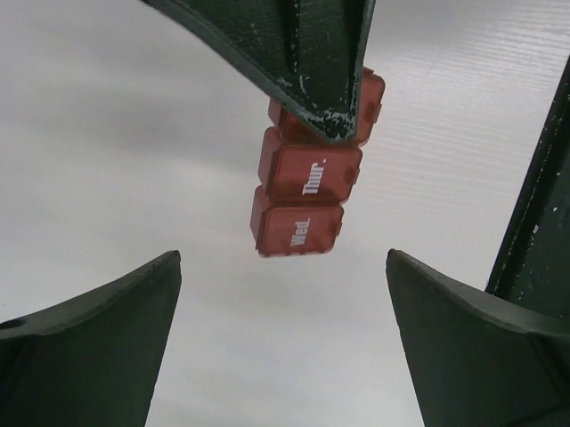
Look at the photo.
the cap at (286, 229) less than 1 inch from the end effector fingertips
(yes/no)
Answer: Yes.
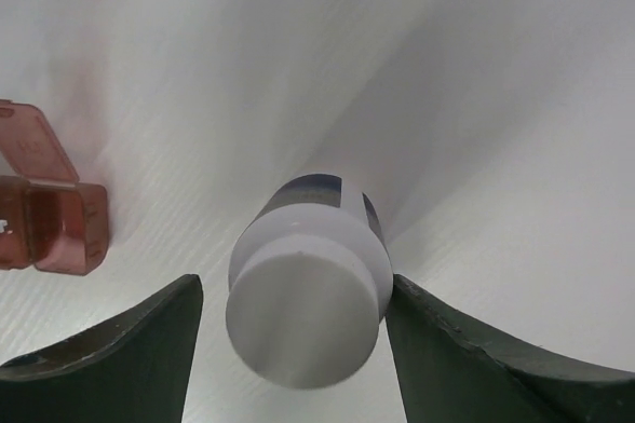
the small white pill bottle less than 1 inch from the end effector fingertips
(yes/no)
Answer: No.
